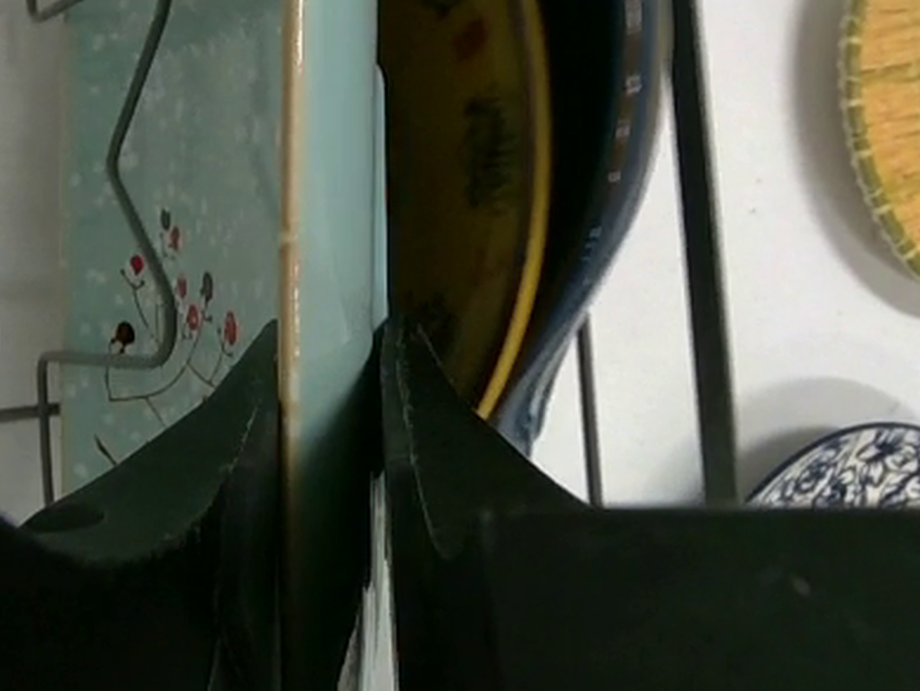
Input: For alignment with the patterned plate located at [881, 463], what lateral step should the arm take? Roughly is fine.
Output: The side offset from the fingertips to the patterned plate located at [881, 463] works out to 8 inches right.
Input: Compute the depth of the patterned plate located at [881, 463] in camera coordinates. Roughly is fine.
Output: In camera coordinates, the patterned plate located at [881, 463] has a depth of 14 inches.
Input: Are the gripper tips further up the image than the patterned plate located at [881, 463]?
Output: Yes.
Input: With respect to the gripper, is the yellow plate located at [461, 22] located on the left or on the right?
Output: The yellow plate located at [461, 22] is positioned to the gripper's right.
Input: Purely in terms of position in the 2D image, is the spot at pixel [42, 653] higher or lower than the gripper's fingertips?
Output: The spot at pixel [42, 653] is lower in the 2D image.
